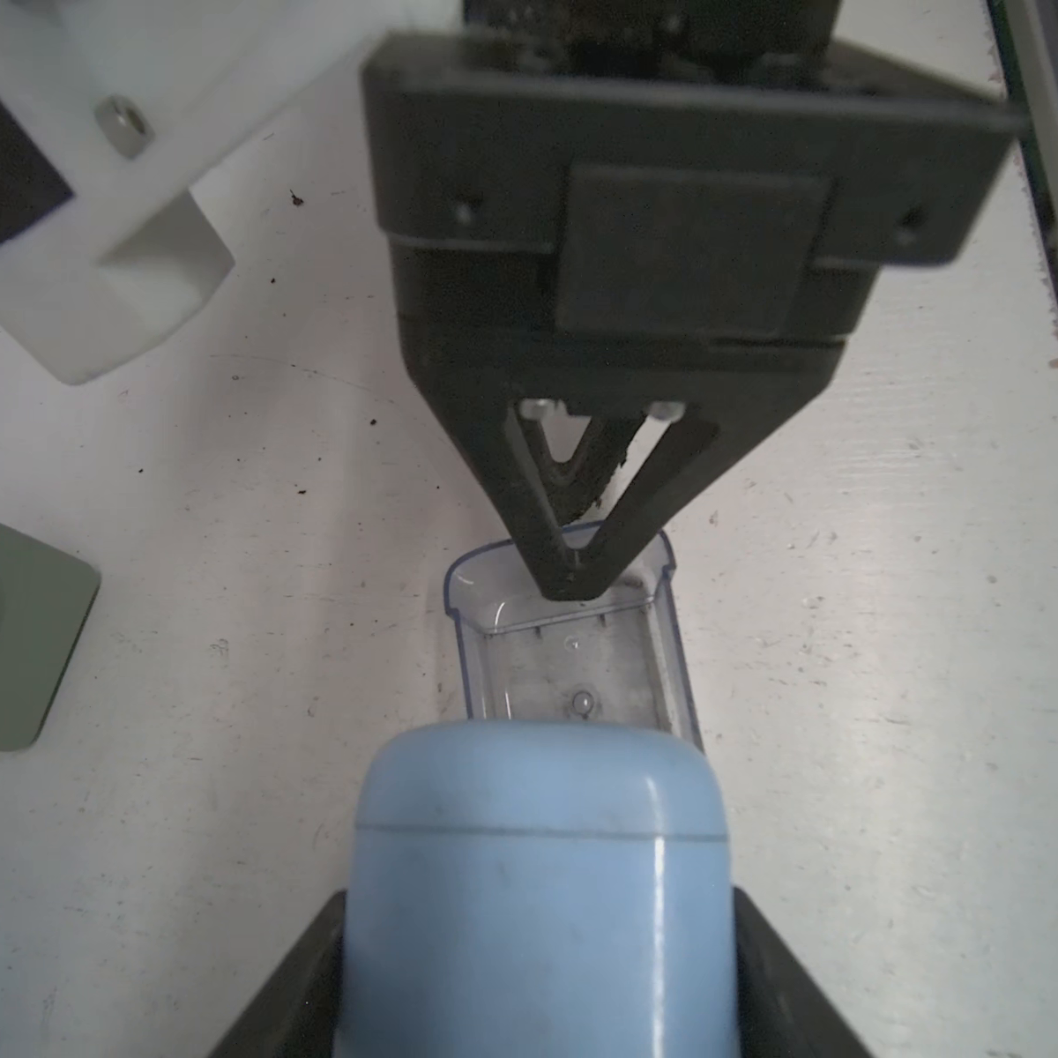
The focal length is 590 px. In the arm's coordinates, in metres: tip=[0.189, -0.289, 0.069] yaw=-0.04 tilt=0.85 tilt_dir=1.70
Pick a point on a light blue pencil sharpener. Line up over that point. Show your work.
Light blue pencil sharpener: pixel (532, 804)
Where the gripper would land: (506, 901)
Offset right in the picture ≈ 0.008 m
Offset up in the picture ≈ 0.013 m
Picture right, in the arm's axes = (cos(yaw), sin(yaw)) = (cos(-0.04), sin(-0.04)) = (0.999, -0.040)
Picture up, in the arm's axes = (-sin(yaw), cos(yaw)) = (0.040, 0.999)
Move = offset right * picture right + offset up * picture up = 0.008 * (0.999, -0.040) + 0.013 * (0.040, 0.999) = (0.009, 0.013) m
Target = tip + move = (0.189, -0.289) + (0.009, 0.013) = (0.198, -0.276) m
Length of the move = sqrt(0.009^2 + 0.013^2) = 0.016 m
Already lined up (within 0.02 m)? 0.016 < 0.02, so yes
